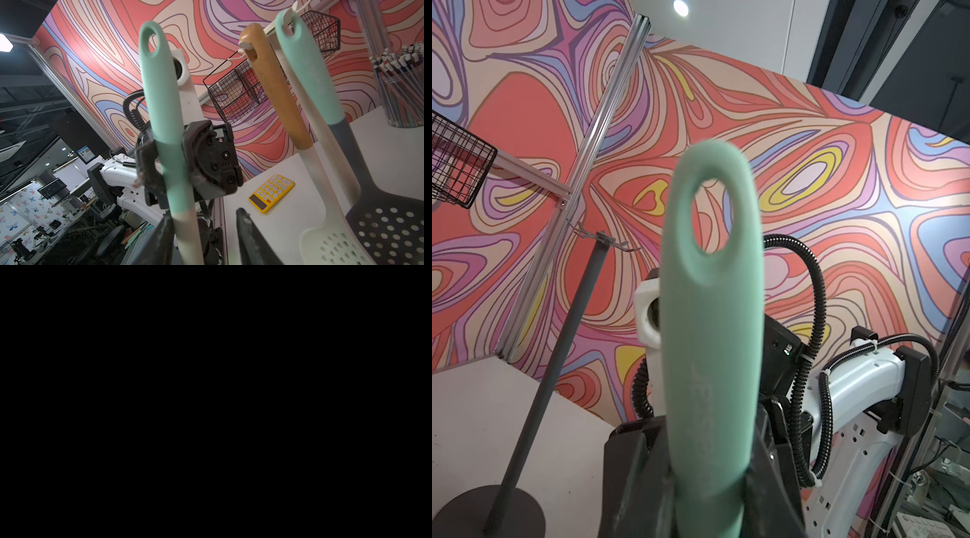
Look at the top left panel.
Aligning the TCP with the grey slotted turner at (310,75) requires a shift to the right.
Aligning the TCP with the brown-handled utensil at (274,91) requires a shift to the right.
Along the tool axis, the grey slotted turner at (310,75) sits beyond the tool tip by 0.065 m.
